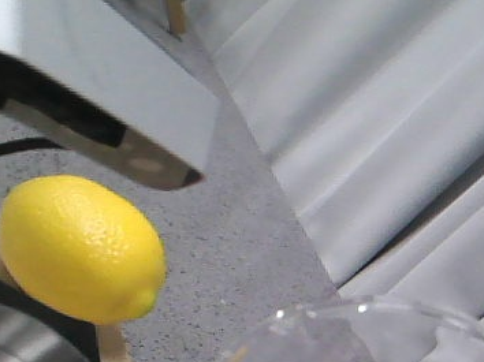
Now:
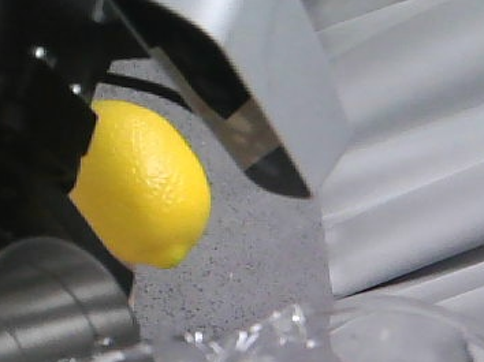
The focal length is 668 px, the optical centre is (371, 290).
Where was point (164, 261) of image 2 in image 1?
[137, 310]
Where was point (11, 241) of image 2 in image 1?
moved
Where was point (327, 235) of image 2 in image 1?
[307, 230]
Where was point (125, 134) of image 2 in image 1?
[49, 206]
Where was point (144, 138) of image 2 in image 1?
[68, 203]
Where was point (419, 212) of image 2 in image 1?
[383, 173]
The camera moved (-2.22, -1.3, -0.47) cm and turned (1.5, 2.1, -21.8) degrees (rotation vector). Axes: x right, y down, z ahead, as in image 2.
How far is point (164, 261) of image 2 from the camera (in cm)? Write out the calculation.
Match in image 1: (137, 310)
Lens distortion: small
Without the rotation = (137, 310) rotated by (-1.5, -2.1, 21.8) degrees = (116, 233)
Parallax in x = 116 - 164 = -48 px
Pixels from centre = 116 - 371 = -255 px
Depth = (focal length · move right - pixels from centre · move ahead) / parallax = (668 · (-2.22) - (-255) · (-0.47)) / (-48) = (-1482.96 - 119.85) / (-48) = -1602.81 / (-48) = 33.4 cm
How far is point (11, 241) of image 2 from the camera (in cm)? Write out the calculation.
Match in image 1: it moved, so can't triangulate
Depth ≈ 13.7 cm
